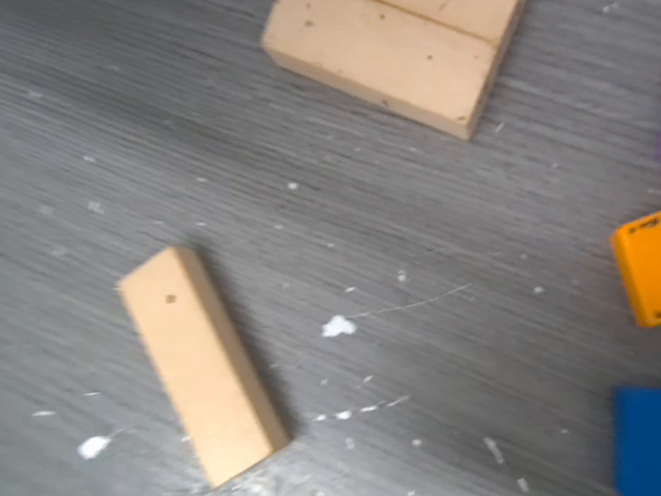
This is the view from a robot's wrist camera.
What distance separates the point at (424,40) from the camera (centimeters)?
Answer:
17 cm
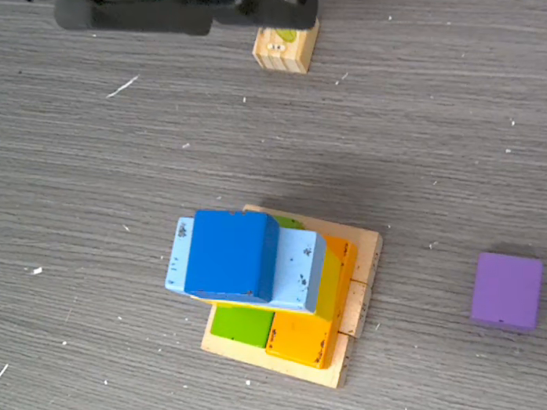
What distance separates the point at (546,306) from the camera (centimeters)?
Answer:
23 cm
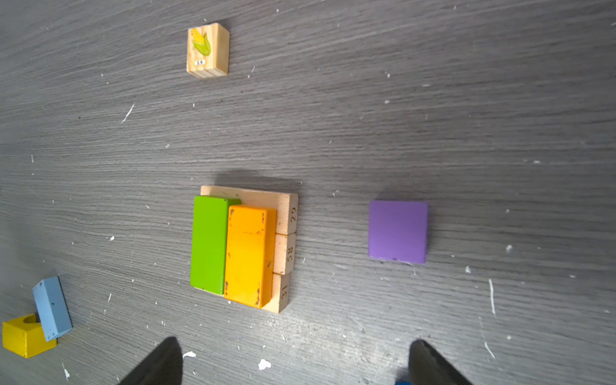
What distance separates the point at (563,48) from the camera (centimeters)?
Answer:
13 cm
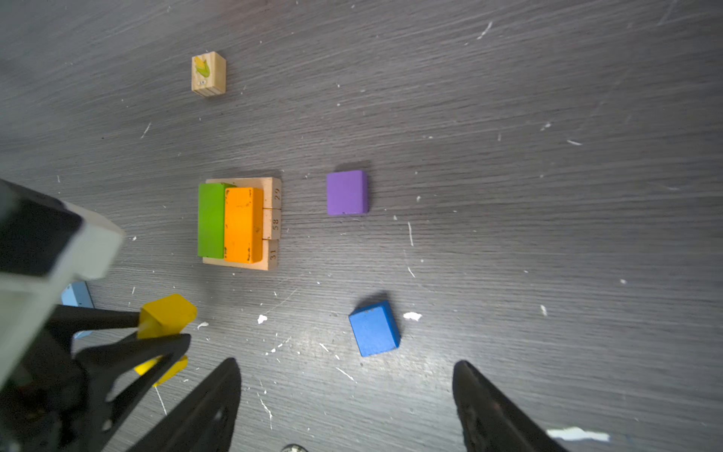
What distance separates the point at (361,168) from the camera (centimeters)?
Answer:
20 cm
